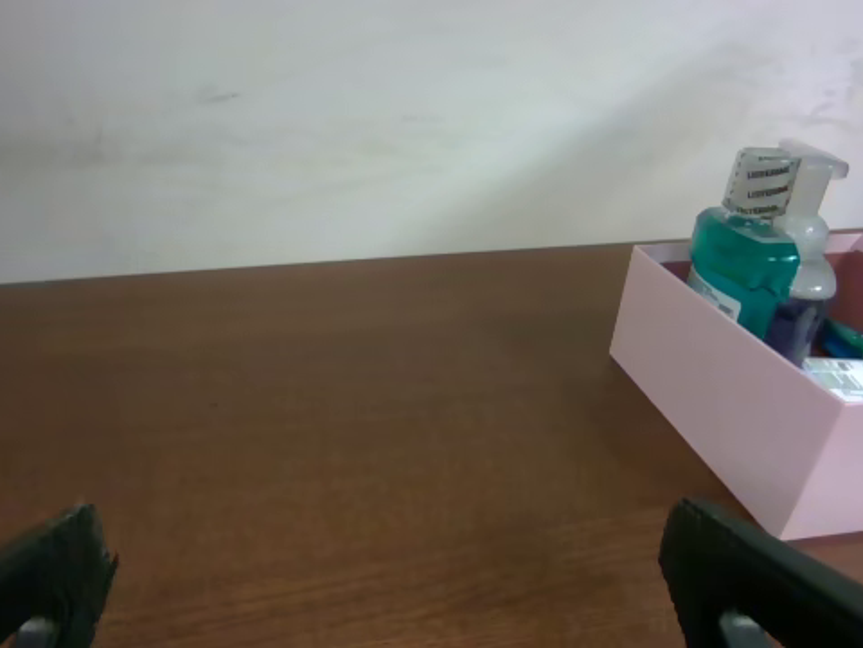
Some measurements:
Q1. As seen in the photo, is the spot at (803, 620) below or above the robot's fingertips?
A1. below

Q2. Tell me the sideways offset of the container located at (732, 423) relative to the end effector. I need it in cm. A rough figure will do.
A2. 20 cm to the right

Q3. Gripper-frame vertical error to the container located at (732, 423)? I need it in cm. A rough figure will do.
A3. 13 cm down

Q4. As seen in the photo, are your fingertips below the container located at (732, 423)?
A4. yes

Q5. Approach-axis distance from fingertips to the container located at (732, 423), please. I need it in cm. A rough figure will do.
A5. about 21 cm

